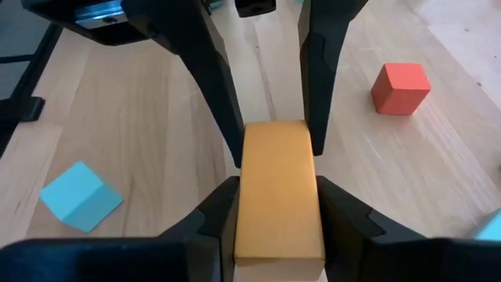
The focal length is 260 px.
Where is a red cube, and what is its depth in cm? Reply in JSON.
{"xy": [401, 88], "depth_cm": 18.9}
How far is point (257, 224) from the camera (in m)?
0.085
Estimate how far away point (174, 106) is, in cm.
23.0
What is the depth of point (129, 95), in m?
0.240
